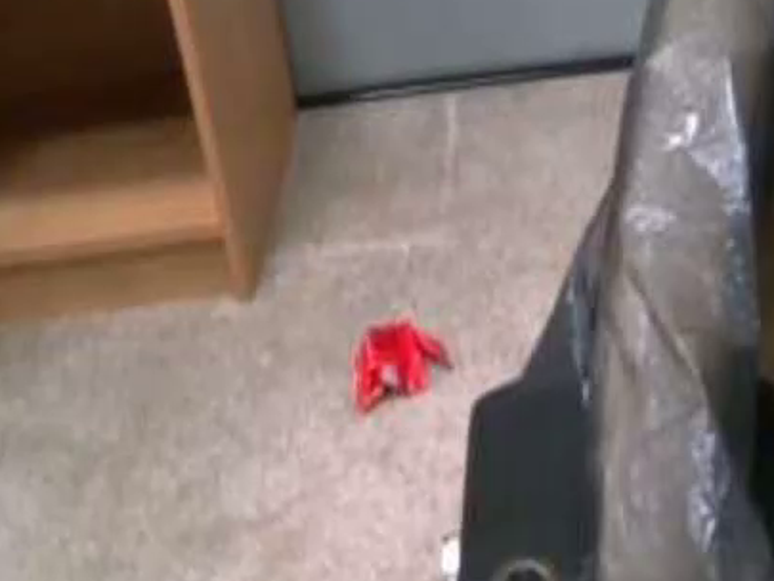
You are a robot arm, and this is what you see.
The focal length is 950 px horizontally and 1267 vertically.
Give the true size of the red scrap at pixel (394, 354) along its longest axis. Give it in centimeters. 8.2 cm
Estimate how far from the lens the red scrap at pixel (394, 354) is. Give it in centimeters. 84.8 cm
